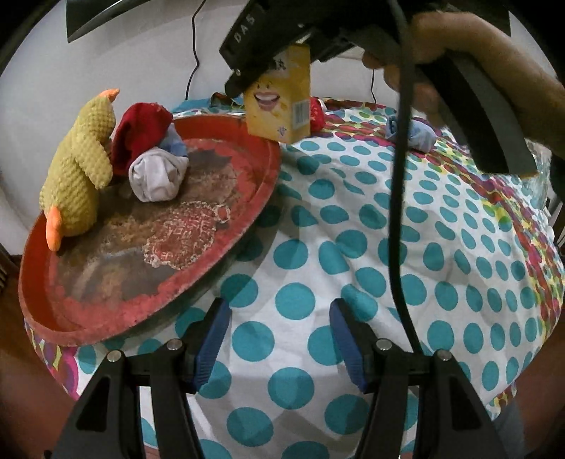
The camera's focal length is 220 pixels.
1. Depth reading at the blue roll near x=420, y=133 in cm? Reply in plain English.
The image puts the blue roll near x=420, y=133 at a depth of 23.1 centimeters.
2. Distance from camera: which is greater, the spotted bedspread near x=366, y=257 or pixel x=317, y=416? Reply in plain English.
Seen from the camera, of the spotted bedspread near x=366, y=257 and pixel x=317, y=416 the further one is the spotted bedspread near x=366, y=257.
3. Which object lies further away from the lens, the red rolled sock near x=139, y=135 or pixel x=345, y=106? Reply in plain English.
Seen from the camera, of the red rolled sock near x=139, y=135 and pixel x=345, y=106 the further one is pixel x=345, y=106.
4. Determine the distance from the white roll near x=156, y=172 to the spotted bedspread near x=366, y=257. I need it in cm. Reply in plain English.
The Euclidean distance from the white roll near x=156, y=172 to the spotted bedspread near x=366, y=257 measures 18.2 centimeters.
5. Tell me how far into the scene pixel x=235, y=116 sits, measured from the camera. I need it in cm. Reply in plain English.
The depth of pixel x=235, y=116 is 23.2 centimeters.
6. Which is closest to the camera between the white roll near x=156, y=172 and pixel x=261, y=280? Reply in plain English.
Comparing the white roll near x=156, y=172 and pixel x=261, y=280, the smaller distance from the camera belongs to pixel x=261, y=280.
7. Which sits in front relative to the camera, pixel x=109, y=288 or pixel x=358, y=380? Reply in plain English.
Looking at pixel x=109, y=288 and pixel x=358, y=380, what sits nearer the lens is pixel x=358, y=380.
